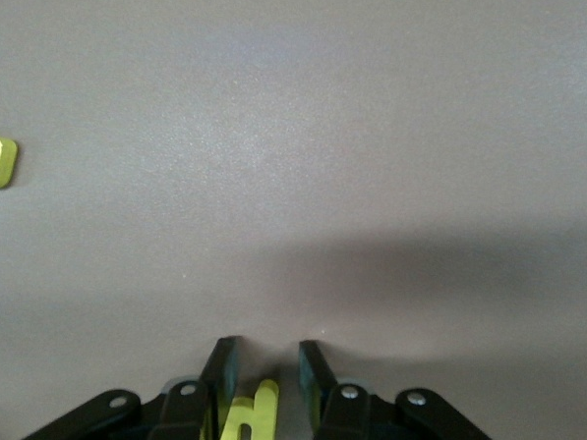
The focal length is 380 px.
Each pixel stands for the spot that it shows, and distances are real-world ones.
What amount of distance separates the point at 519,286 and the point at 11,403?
0.743 ft

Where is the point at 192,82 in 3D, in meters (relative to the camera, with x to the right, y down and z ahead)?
(-0.042, -0.057, 0.158)

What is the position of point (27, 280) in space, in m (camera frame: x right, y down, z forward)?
(-0.120, 0.027, 0.171)

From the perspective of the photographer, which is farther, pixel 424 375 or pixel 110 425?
pixel 424 375

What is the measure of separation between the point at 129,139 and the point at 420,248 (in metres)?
0.129

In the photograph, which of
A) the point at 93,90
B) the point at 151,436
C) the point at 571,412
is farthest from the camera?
the point at 93,90

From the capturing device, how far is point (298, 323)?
155 mm

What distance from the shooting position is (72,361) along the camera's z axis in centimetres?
17.0

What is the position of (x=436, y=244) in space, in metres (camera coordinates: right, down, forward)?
(0.055, 0.009, 0.147)

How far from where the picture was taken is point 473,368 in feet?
0.481

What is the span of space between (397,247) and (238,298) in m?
0.068

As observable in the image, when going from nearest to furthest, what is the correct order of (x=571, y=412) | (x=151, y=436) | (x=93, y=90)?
(x=151, y=436) < (x=571, y=412) < (x=93, y=90)

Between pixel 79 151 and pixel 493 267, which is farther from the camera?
pixel 79 151

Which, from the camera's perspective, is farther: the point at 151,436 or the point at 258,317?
the point at 258,317

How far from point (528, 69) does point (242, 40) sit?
0.111 metres

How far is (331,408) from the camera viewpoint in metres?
0.108

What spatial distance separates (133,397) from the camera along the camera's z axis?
11.3 centimetres

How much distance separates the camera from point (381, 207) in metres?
0.149

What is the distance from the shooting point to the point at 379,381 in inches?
5.97

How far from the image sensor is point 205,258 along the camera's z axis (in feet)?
0.524

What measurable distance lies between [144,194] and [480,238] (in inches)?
5.42

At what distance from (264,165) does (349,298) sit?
0.063 meters

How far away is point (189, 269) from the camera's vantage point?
16.1 centimetres
